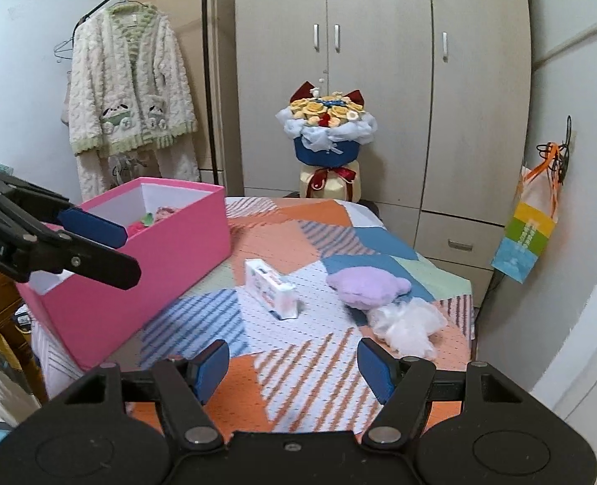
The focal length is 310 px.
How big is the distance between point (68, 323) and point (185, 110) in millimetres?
1173

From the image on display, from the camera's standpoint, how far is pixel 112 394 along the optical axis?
2.41 inches

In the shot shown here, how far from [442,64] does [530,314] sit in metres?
0.796

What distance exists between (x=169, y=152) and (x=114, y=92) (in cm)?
42.1

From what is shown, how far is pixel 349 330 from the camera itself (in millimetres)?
334

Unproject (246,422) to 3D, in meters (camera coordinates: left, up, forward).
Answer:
(0.045, -0.154, 0.232)

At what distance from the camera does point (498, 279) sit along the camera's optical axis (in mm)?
1031

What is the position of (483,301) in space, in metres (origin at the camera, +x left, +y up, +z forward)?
(-0.797, -0.234, 1.145)

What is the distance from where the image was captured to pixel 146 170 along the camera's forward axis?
1501 mm

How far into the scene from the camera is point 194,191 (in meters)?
0.451

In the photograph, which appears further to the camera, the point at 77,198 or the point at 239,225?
the point at 77,198

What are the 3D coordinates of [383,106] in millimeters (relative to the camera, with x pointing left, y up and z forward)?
(-286, 464, 953)

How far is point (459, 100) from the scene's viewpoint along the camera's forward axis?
84.7 centimetres

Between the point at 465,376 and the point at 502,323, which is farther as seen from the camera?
the point at 502,323

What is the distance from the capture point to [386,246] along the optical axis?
547mm

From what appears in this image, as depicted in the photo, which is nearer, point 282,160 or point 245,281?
point 245,281

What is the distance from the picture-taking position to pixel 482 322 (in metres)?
1.095

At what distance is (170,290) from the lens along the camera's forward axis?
366mm

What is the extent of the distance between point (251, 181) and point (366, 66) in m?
0.640

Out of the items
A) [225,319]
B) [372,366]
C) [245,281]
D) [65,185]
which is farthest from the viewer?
[65,185]

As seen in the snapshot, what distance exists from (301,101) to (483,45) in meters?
0.646

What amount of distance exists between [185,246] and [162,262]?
40 millimetres

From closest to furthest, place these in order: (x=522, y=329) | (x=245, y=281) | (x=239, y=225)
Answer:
(x=245, y=281) < (x=239, y=225) < (x=522, y=329)
